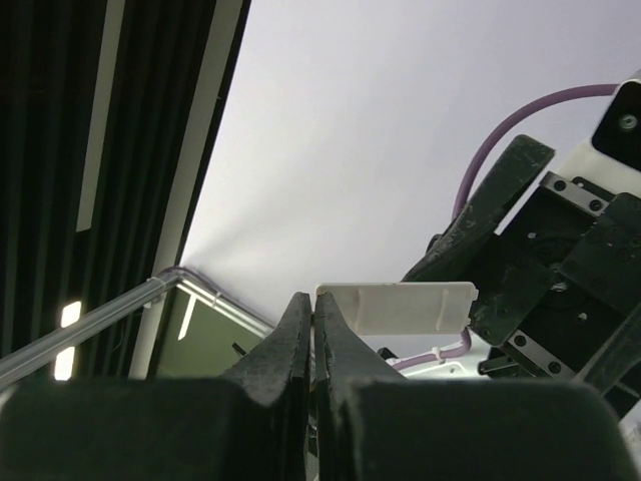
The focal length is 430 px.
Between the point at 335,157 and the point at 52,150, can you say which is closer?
the point at 335,157

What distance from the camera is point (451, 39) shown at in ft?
2.153

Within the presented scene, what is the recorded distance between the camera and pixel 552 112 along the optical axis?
635 millimetres

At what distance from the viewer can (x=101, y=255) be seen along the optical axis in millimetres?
2495

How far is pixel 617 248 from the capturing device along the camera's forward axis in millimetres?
208

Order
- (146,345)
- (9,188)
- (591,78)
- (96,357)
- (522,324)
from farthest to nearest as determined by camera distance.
(146,345), (96,357), (9,188), (591,78), (522,324)

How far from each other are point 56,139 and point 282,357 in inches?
84.44

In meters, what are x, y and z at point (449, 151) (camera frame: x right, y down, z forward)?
(0.209, -0.144, 0.708)

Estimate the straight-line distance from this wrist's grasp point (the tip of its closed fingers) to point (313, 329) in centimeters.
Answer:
4.2

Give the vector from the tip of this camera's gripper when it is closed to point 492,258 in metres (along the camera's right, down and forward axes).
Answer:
(0.094, -0.011, 0.083)

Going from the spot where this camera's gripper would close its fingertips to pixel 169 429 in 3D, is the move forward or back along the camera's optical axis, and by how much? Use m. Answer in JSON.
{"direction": "back", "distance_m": 0.118}

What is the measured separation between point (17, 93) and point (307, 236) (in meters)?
1.428

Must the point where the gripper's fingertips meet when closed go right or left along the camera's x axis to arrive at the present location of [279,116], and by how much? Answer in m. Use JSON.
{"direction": "left", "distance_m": 0.073}

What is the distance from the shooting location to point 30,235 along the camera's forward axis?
2.006 m

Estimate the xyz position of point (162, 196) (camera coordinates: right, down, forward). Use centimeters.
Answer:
(-100.8, -27.8, 275.6)

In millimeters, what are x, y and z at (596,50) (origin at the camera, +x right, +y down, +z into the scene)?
(377, -259, 592)

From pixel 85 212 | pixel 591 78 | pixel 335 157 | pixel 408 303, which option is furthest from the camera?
pixel 85 212

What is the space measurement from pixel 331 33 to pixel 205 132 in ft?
6.786

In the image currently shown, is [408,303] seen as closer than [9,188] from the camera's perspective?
Yes

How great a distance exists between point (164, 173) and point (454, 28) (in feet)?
7.655

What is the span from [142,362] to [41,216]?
1744 mm

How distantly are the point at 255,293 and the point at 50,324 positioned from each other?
6.496ft

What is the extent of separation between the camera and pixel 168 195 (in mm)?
2852

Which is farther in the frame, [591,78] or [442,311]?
[591,78]

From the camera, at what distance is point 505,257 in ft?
0.754

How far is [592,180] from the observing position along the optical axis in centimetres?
23.3

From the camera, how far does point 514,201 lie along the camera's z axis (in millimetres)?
216
